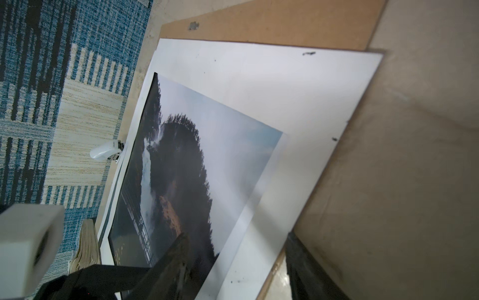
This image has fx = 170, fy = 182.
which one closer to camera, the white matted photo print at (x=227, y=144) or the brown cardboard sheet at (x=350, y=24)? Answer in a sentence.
The brown cardboard sheet is closest.
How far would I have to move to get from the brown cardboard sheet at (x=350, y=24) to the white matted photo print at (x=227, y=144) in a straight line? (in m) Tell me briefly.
Roughly 0.107 m.
